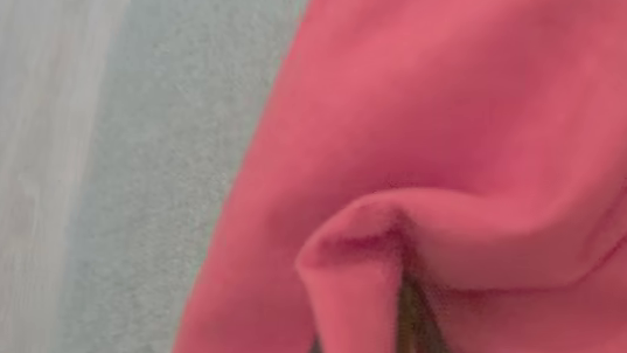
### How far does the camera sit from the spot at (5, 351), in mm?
about 613 mm

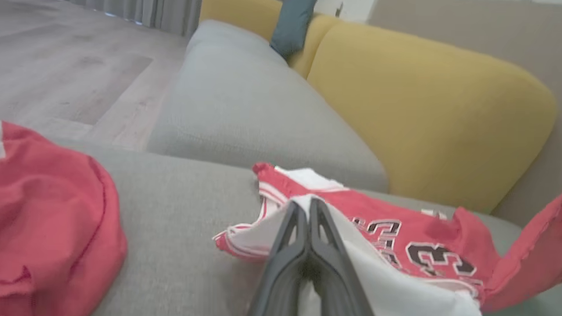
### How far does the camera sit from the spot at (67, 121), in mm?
about 1089 mm

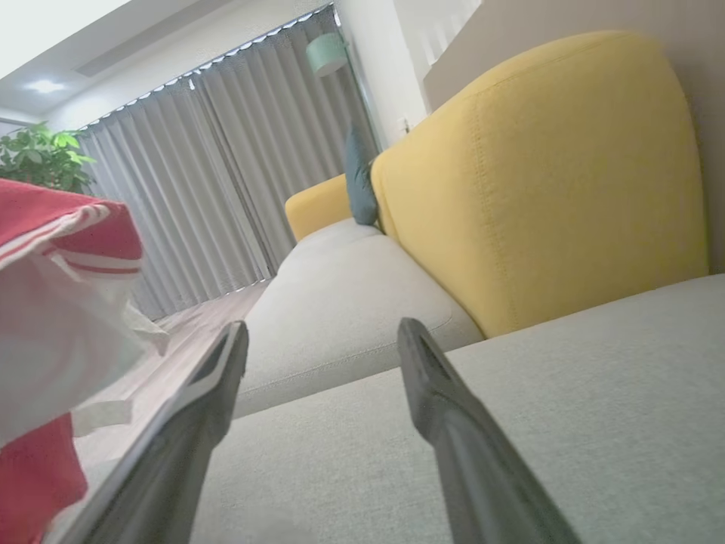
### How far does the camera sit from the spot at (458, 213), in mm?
about 591 mm

